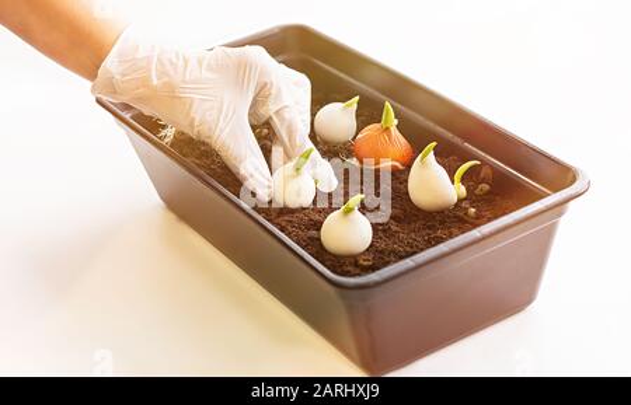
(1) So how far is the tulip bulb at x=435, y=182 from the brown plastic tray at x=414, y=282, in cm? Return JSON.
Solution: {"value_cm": 10.7}
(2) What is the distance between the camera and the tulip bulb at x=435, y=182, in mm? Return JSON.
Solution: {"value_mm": 1004}
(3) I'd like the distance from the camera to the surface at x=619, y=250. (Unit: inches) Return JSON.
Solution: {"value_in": 41.9}
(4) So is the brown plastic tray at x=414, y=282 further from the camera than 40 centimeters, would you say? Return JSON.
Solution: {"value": true}
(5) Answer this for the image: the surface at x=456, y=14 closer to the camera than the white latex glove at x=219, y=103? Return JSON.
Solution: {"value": false}
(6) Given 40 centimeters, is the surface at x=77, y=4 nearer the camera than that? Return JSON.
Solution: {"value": false}
